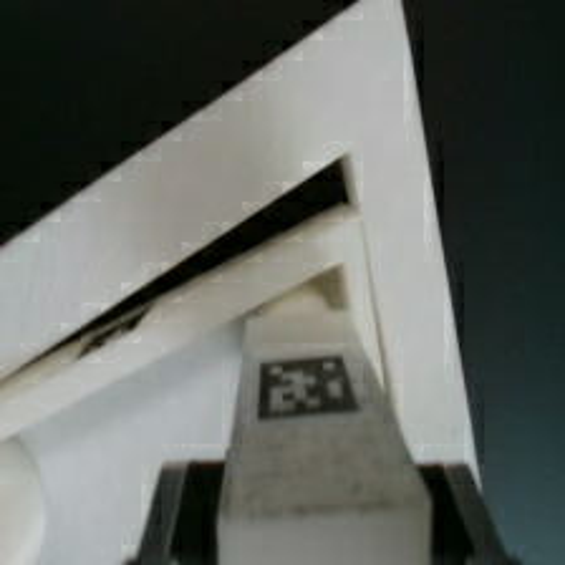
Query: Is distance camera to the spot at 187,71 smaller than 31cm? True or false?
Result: True
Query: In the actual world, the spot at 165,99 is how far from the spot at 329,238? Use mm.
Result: Approximately 65mm.
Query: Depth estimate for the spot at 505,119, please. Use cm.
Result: Estimated at 13cm.
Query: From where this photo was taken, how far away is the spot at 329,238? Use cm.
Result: 10cm or so.
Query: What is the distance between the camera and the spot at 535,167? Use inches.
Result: The depth is 5in.
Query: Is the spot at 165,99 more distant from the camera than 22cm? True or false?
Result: False
